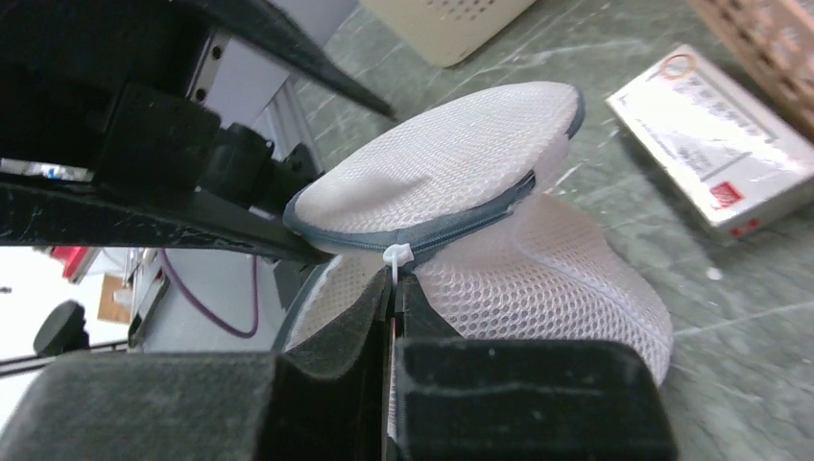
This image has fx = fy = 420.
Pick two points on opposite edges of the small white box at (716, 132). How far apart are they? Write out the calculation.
Actual size ~ 11.4 cm
Edges: (659, 62), (783, 215)
Apparent size = sqrt((783 - 659)**2 + (215 - 62)**2) = 197 px
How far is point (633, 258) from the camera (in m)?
0.265
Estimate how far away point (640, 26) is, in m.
0.317
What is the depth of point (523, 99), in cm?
18.2
